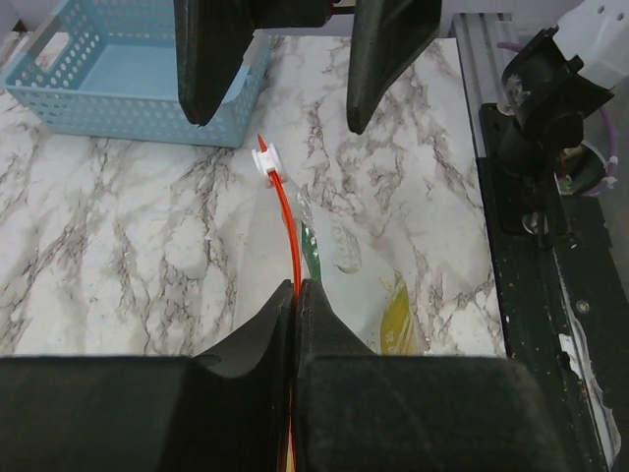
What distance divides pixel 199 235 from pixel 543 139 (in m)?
0.372

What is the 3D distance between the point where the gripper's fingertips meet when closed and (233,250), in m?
0.288

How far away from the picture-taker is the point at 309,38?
0.605 meters

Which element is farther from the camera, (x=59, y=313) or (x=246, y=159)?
(x=246, y=159)

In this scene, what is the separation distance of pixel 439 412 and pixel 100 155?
22.24 inches

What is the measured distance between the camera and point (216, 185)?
468mm

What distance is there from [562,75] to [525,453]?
0.392 meters

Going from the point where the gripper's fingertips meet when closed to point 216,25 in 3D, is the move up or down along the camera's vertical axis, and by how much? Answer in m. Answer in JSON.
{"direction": "up", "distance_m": 0.105}

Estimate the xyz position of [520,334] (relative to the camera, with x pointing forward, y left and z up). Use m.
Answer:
(0.367, -0.194, -0.090)

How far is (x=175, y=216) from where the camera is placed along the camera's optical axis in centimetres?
44.7

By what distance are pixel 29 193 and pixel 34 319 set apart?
17.4cm

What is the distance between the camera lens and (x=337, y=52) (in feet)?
1.926

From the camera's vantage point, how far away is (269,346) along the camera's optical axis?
0.083 meters

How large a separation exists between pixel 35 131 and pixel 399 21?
566 mm

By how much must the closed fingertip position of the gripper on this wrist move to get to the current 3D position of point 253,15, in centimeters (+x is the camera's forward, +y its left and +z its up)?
(3.9, 2.5, 13.0)

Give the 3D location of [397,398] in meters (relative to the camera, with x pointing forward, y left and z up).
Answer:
(0.031, -0.006, -0.013)

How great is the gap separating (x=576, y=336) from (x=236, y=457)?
40.9 centimetres

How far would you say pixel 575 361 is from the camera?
0.353 metres

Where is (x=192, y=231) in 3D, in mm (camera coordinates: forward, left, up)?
(437, 143, 11)

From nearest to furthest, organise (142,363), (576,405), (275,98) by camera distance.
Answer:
(142,363) → (576,405) → (275,98)

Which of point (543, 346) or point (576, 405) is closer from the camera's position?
point (576, 405)

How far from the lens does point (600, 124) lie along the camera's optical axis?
494 millimetres

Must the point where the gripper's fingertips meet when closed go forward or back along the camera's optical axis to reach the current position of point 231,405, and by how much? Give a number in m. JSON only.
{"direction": "back", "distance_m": 0.103}

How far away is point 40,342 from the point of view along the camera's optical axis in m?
0.378

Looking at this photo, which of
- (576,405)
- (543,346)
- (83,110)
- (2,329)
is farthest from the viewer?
(83,110)

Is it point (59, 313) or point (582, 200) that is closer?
point (59, 313)

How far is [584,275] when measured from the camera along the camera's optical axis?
1.284 feet
